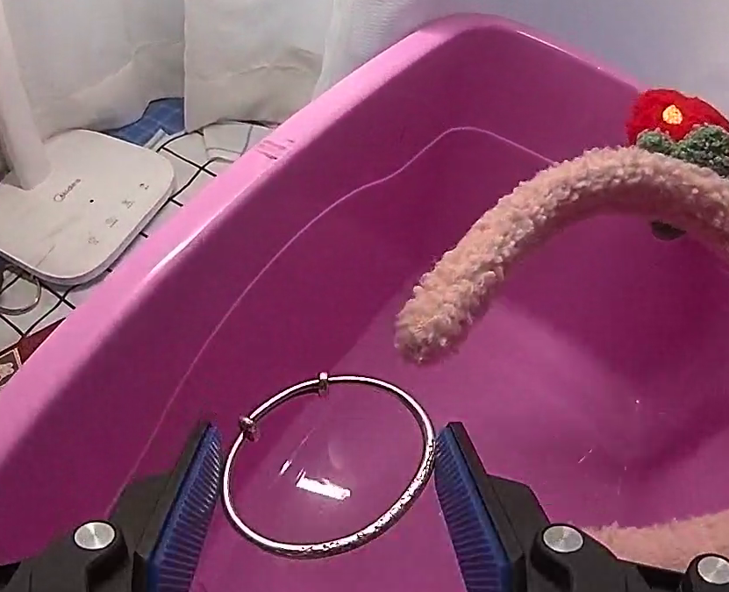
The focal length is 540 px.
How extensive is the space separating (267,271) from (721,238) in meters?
0.161

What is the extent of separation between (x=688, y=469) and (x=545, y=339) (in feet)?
0.448

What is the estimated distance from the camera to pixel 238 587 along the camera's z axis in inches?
9.55

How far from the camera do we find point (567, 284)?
0.327 metres

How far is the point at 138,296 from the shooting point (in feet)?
0.417

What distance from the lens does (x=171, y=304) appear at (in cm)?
14.1

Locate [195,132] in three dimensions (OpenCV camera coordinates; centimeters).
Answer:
(-14.3, -14.0, 42.9)

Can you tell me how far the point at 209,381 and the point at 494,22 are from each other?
215 millimetres

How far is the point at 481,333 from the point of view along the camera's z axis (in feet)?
1.154

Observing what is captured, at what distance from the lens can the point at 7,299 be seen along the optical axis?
12.42 inches

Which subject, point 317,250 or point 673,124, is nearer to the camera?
point 673,124

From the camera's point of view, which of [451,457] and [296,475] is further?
[296,475]

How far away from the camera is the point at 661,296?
292mm

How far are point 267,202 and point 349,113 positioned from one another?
0.157ft

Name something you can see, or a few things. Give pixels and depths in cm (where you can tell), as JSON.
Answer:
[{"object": "large pink plastic basin", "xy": [153, 274], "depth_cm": 13.1}, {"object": "fuzzy pink headband", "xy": [549, 176]}, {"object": "thin silver bangle", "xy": [319, 552]}]

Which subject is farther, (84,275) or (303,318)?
(84,275)

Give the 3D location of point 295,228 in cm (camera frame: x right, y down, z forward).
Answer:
(-2.4, -2.4, 18.7)

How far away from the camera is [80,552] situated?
2.61 inches
